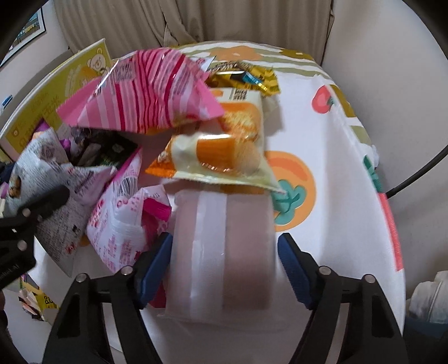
[INFO] more remote of the translucent pale-pink packet near (x=224, y=251) and the gold wrapper near (x=246, y=75): The gold wrapper.
[INFO] more remote of the surface at (x=343, y=97) and the surface at (x=259, y=107): The surface at (x=343, y=97).
[INFO] more remote of the orange cake packet near (x=224, y=151) and the surface at (x=322, y=82): The surface at (x=322, y=82).
[INFO] more remote of the surface at (x=346, y=298) and the surface at (x=221, y=319): The surface at (x=221, y=319).
[INFO] the surface at (x=128, y=237) depth estimate: 8.1 centimetres.
[INFO] the pink striped bag near (x=151, y=95) camera distance: 9.1 centimetres.
[INFO] the surface at (x=357, y=251) range from camera: 8.7 centimetres.
